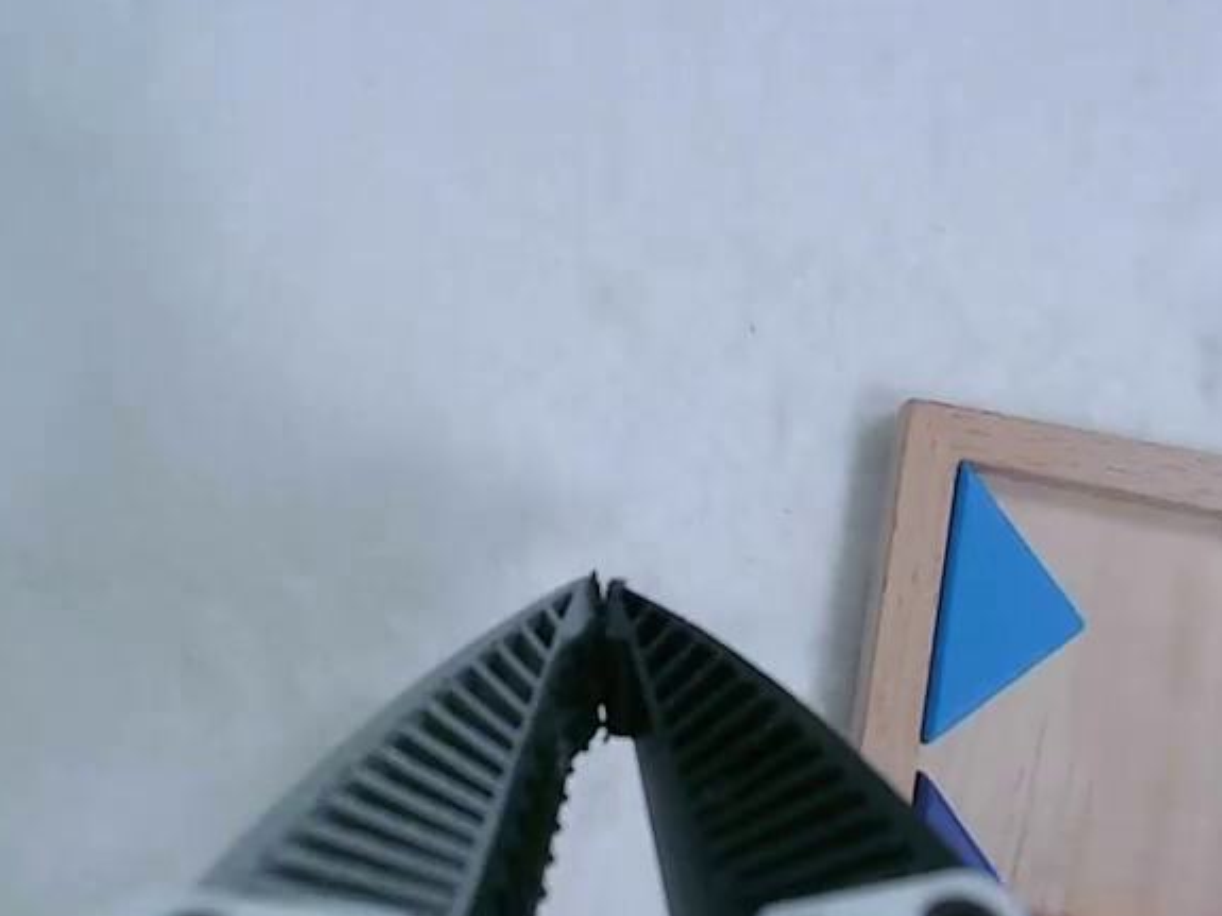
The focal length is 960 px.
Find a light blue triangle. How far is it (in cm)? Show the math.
Location: (995, 606)
Endpoints: (940, 602), (1083, 621)
Apparent size = sqrt((1083 - 940)^2 + (621 - 602)^2) = 144 px
True size: about 2.3 cm
Depth = focal length * true size / apparent size = 960 * 2.3 / 144 = 15.3 cm
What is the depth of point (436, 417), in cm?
16.1
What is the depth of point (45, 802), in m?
0.15
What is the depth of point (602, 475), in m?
0.16
